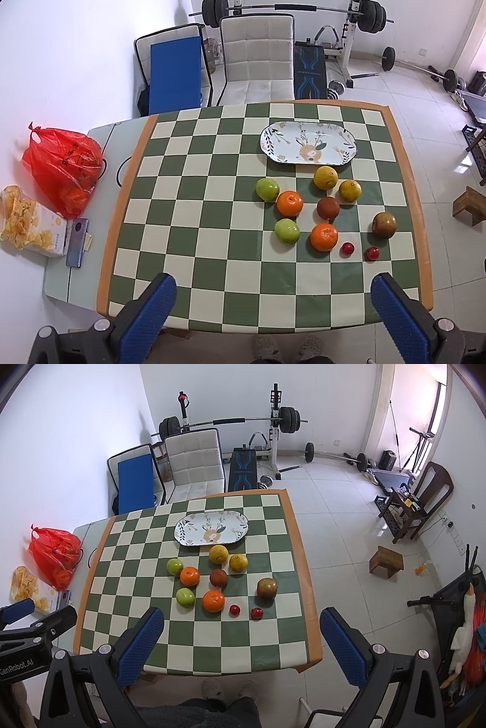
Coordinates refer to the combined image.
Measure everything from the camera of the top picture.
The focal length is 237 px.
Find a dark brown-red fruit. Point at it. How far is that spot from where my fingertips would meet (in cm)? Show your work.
Where the fingertips would meet: pixel (272, 266), depth: about 13.1 cm
Dark brown-red fruit: pixel (328, 208), depth: about 53.6 cm
Ahead = object depth - fingertip depth = 53.6 - 13.1 = 40.5 cm
Right of the fingertips: about 12.8 cm
Down from the fingertips: about -2.8 cm
Distance = sqrt(ahead^2 + right^2 + down^2) = sqrt(40.5^2 + 12.8^2 + (-2.8)^2) = 42.6 cm
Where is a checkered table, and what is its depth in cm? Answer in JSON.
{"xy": [209, 213], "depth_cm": 58.3}
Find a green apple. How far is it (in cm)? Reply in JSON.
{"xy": [267, 189], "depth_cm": 56.3}
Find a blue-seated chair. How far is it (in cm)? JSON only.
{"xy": [173, 69], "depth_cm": 102.7}
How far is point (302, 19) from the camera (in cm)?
174.9
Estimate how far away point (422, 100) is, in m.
1.884
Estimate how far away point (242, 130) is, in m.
0.700
